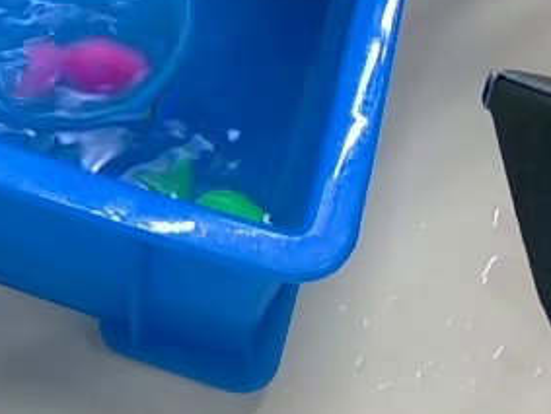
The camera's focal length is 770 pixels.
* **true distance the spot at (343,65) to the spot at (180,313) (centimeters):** 6.9
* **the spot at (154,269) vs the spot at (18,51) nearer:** spot at (154,269)
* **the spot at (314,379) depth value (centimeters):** 20.5
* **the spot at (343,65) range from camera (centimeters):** 17.1
